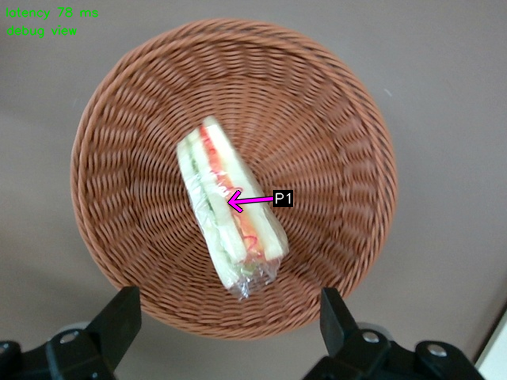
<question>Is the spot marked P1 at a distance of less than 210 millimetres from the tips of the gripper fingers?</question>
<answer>Yes.</answer>
